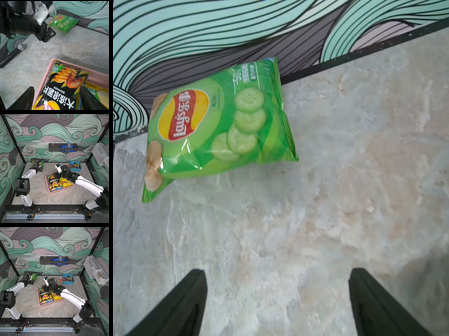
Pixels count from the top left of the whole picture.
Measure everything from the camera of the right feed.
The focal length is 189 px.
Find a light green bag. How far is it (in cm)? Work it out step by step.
Pixel: (215, 127)
Endpoints: (148, 145), (283, 108)
Span in pixels = sqrt((283 - 148)^2 + (145 - 108)^2) = 140 px
Real span: about 17.7 cm
Distance = focal length * real span / span in pixels = 189 * 17.7 / 140 = 23.9 cm
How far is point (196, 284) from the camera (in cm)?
8.4
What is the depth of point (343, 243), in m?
0.219
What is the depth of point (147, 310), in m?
0.242
